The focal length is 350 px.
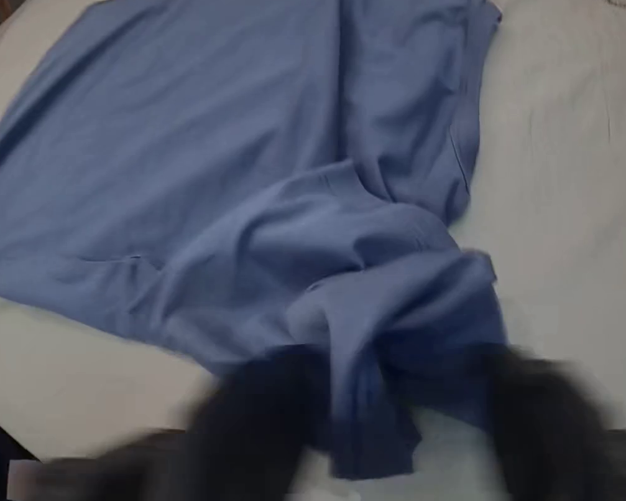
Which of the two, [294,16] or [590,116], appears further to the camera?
[294,16]

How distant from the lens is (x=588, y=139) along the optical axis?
17.1cm

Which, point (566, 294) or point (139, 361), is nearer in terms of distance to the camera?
point (566, 294)

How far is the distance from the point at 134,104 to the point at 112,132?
0.110 feet

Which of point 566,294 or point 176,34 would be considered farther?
point 176,34

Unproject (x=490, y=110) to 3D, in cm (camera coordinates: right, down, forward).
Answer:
(11.4, -9.1, 19.7)

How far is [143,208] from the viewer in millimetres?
219

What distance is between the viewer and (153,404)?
0.18 meters

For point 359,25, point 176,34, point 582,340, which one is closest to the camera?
point 582,340

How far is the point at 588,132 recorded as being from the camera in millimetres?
172

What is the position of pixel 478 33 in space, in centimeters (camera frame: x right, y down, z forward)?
(12.6, -17.2, 22.1)

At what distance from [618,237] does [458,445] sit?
0.467ft

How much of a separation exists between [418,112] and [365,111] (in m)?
0.03

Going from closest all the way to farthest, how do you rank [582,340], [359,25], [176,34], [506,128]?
[582,340] → [506,128] → [359,25] → [176,34]

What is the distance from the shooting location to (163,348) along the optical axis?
190mm

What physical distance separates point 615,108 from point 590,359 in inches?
7.31

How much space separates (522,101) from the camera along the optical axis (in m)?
0.19

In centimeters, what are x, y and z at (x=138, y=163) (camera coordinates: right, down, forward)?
(-13.3, -5.8, 24.4)

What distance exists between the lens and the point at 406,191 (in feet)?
0.61

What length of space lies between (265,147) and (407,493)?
206 mm

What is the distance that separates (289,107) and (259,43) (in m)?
0.11

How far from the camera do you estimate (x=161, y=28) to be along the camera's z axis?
34.4 cm

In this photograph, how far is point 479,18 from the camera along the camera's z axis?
22.7 centimetres
